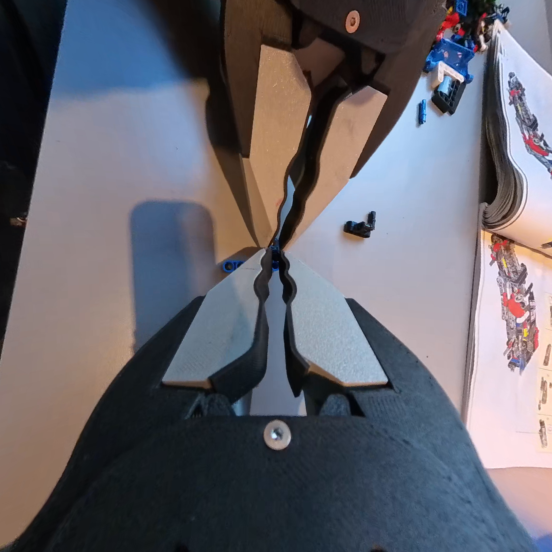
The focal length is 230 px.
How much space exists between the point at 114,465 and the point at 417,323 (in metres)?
0.233

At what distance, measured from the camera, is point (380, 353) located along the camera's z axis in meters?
0.073

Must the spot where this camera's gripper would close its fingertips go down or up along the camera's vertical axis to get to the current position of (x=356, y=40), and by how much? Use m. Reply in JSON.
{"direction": "up", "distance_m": 0.079}

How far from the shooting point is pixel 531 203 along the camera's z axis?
226 mm

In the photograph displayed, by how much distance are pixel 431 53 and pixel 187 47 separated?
0.244 meters

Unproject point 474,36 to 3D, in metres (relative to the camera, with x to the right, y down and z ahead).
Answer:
(0.227, -0.274, 0.265)

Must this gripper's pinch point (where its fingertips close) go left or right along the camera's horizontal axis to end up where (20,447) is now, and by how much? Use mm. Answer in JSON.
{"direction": "left", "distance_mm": 124}

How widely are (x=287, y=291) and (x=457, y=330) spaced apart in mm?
219

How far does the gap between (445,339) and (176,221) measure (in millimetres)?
259

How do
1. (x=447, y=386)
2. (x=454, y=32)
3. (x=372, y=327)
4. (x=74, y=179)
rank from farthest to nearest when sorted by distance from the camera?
(x=454, y=32) → (x=447, y=386) → (x=74, y=179) → (x=372, y=327)

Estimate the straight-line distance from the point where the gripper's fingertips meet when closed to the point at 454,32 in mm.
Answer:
349

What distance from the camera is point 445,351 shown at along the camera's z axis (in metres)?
0.224

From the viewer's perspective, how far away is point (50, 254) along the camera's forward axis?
12.2 cm

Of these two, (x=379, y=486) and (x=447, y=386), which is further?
(x=447, y=386)

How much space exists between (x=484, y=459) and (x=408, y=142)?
0.321 m

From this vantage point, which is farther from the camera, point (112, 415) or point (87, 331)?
point (87, 331)

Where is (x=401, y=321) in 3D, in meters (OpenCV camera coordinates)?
(0.112, 0.041, 0.207)

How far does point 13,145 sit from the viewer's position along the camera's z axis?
0.133 metres

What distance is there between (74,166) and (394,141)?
250mm

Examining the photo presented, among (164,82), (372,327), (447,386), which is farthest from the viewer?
(447,386)

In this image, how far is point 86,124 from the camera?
0.433 feet

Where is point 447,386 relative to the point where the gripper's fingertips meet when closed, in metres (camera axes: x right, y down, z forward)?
(0.165, 0.120, 0.069)

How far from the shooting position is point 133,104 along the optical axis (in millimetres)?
141

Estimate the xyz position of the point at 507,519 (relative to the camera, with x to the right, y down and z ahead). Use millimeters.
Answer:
(42, 44, 42)

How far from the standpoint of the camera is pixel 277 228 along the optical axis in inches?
5.53

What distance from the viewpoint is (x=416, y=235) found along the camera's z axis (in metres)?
0.221

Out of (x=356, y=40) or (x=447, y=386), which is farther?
(x=447, y=386)
